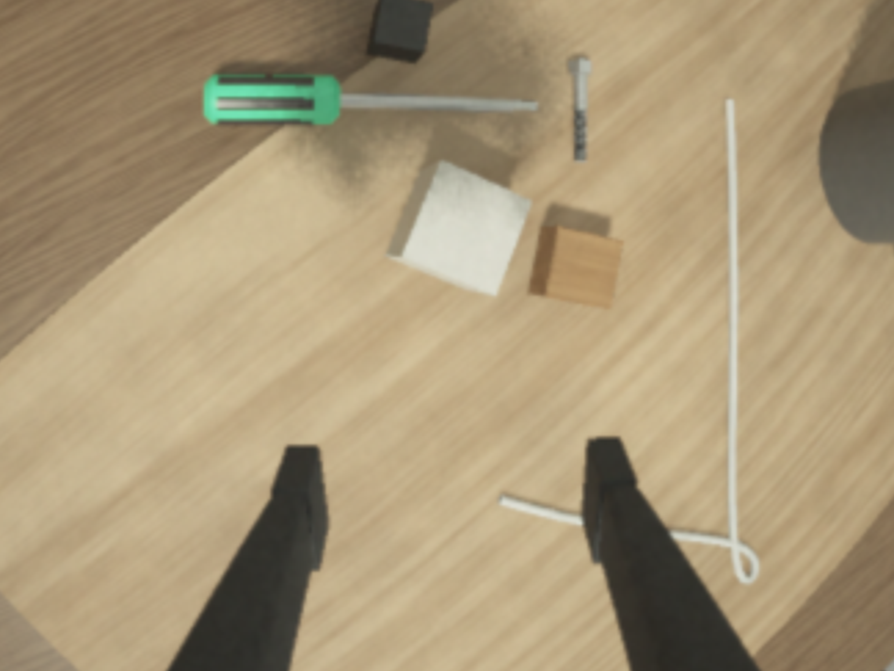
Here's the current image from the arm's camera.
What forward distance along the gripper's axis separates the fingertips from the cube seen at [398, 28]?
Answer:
6.5 in.
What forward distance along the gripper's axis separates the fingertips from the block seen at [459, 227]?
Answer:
5.2 in.
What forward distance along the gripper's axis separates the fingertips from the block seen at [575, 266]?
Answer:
6.0 in.
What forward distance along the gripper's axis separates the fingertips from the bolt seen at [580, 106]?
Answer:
7.4 in.
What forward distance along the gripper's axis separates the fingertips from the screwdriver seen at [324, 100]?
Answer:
5.9 in.
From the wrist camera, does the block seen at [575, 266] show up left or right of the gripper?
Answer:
Right.
